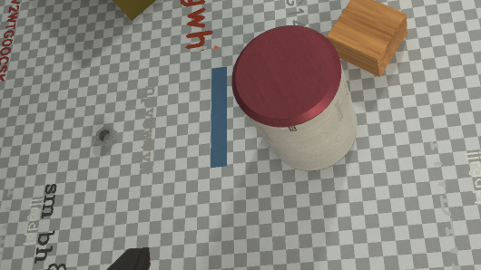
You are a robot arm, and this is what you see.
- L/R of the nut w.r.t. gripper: left
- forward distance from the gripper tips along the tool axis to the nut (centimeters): 32.5
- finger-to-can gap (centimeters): 20.7
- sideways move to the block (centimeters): 5.2 right
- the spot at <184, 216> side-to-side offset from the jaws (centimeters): 9.7 left
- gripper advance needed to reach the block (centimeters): 30.8
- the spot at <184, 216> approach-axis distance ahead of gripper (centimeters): 26.2
